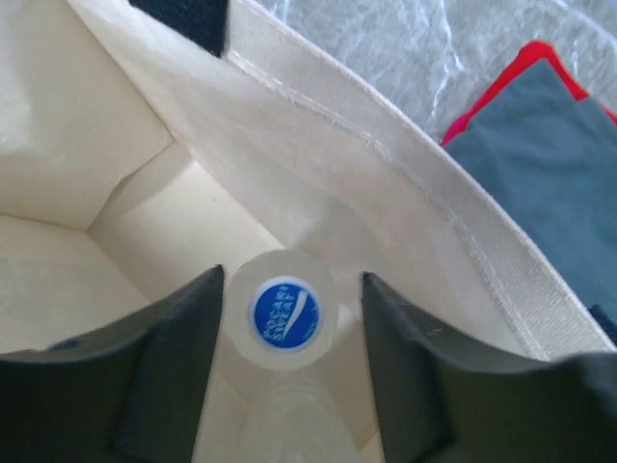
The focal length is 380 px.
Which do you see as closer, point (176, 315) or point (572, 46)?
point (176, 315)

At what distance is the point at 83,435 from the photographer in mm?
62

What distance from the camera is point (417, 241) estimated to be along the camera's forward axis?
150 millimetres

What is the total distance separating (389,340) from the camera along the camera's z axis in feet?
0.318

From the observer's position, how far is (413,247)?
157 millimetres

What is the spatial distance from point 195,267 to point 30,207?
13.4cm

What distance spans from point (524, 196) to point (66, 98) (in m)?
0.338

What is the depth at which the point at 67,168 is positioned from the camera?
240 mm

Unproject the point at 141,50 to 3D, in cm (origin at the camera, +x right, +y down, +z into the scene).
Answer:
(-7.2, -8.0, 16.2)

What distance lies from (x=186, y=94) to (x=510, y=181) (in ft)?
0.877

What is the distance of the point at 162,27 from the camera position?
0.420 feet

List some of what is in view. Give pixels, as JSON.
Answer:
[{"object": "beverage", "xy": [284, 310]}]

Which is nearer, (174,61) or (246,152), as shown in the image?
(174,61)

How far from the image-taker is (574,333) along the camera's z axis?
0.107 m

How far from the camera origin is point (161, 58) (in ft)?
0.510

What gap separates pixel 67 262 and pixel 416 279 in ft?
0.793

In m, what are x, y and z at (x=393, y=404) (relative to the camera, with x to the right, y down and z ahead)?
(0.022, 0.043, 0.093)

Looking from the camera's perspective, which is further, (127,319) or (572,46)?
(572,46)
